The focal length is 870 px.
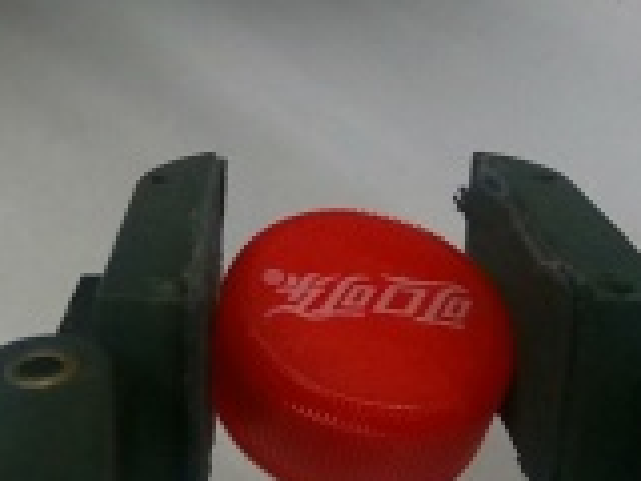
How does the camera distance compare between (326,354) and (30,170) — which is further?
(30,170)

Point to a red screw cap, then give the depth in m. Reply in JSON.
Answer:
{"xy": [362, 358], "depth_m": 0.072}

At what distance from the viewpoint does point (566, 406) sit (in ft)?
0.23

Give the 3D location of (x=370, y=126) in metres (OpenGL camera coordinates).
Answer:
(0.011, 0.027, -0.204)

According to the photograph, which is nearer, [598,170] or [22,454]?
[22,454]

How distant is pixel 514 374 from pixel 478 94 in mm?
139

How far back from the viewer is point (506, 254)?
82 millimetres

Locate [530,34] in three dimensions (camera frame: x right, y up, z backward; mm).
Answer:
(53, 52, -219)

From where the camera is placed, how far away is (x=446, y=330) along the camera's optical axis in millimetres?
76

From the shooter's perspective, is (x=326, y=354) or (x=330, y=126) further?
(x=330, y=126)

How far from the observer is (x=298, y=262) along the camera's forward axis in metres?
0.08

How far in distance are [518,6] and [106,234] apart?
0.12 metres

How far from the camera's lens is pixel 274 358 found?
0.07m

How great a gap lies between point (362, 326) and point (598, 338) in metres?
0.02

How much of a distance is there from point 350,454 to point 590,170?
0.14 m

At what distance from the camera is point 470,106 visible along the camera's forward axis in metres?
0.21

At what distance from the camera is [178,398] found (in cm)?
6.6

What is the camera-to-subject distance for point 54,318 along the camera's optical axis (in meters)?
0.18
